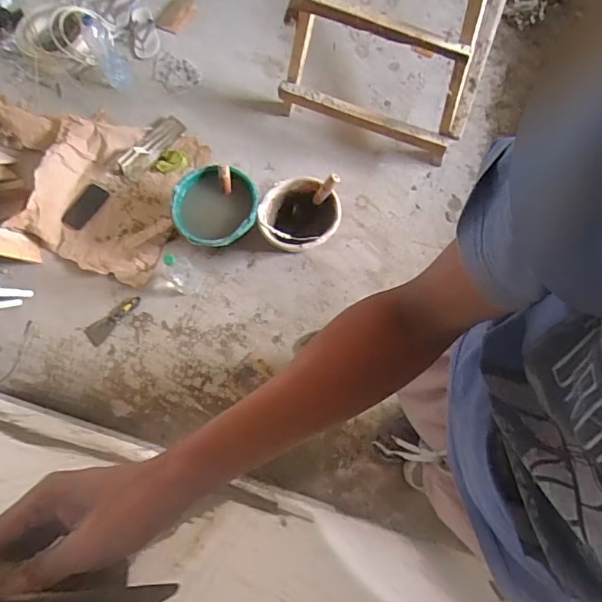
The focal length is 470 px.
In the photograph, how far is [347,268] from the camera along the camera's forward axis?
157.9 centimetres

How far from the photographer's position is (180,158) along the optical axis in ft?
5.417

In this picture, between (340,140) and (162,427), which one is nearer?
(162,427)

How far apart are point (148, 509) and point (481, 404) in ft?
1.052

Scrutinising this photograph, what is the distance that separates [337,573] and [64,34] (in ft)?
6.456

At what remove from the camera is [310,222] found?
1.555 m

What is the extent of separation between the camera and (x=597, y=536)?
31.6cm

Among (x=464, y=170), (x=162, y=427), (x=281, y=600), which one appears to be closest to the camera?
(x=281, y=600)

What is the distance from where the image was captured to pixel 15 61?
1.756 meters

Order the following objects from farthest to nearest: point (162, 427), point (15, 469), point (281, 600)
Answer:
point (162, 427) → point (15, 469) → point (281, 600)

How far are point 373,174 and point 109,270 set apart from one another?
0.971 m

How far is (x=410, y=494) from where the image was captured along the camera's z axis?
4.611 feet

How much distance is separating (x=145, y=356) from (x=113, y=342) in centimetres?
11.4

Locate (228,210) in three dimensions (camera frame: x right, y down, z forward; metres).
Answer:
(-0.238, -0.299, 1.524)

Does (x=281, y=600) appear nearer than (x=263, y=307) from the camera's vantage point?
Yes

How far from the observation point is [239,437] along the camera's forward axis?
377mm

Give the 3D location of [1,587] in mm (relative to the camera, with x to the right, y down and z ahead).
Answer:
(-193, 183, 320)

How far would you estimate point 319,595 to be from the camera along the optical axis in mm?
698

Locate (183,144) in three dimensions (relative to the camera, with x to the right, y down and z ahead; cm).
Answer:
(-42.9, -57.5, 168.3)

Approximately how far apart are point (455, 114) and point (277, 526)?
4.032 ft

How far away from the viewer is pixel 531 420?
399mm

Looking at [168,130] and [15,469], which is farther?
[168,130]

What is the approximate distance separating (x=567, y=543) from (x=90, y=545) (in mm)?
332
